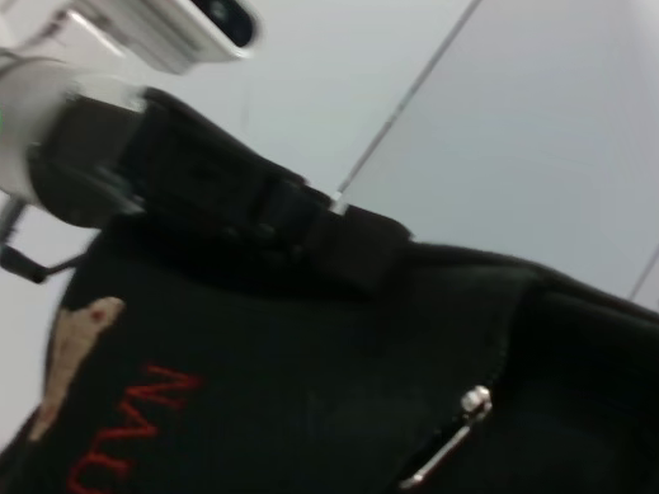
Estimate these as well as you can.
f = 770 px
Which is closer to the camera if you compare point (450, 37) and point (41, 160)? Point (41, 160).
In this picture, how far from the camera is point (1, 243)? ~11.1 in.
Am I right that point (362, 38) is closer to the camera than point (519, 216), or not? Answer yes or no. No.
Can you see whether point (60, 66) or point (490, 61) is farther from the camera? Point (490, 61).
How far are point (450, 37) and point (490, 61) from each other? ~3.0 in.
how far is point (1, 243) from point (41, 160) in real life ~2.2 in.
